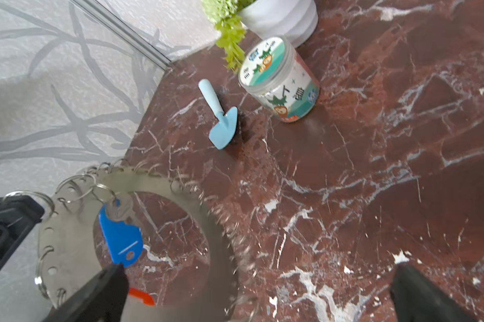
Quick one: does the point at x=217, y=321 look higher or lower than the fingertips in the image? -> Lower
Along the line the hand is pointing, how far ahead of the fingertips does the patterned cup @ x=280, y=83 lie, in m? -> About 0.266 metres
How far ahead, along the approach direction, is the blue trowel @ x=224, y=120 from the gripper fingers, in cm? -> About 38.9 centimetres
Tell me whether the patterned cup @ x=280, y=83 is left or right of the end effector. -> Right
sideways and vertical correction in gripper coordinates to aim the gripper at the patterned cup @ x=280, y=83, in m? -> 0.036 metres right and 0.027 metres down
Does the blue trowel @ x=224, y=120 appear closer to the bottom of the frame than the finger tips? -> No
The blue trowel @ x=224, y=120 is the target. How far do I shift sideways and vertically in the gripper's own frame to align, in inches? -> 2.1 inches left and 5.4 inches down
